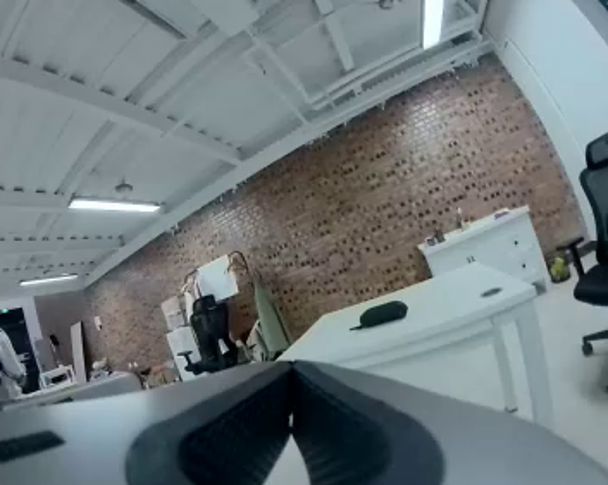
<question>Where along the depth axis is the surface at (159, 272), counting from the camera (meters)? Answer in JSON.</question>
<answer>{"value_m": 3.987}</answer>
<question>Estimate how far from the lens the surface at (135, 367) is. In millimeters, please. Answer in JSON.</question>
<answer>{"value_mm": 4443}</answer>
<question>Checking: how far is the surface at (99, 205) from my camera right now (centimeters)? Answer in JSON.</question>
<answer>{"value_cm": 238.4}</answer>
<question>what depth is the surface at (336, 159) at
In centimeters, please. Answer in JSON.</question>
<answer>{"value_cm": 287.2}</answer>
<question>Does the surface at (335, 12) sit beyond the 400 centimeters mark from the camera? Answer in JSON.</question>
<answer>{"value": false}</answer>
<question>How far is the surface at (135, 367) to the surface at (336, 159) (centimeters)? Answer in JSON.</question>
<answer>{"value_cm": 540.7}</answer>
